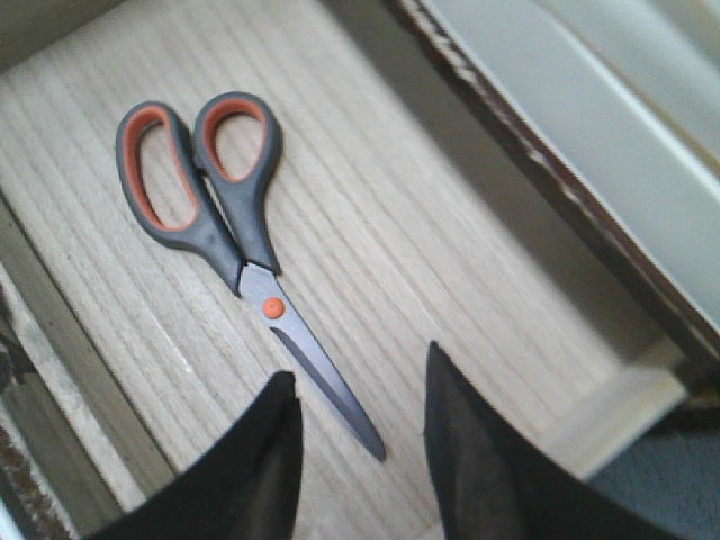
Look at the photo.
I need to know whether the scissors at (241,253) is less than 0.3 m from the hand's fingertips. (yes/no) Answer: yes
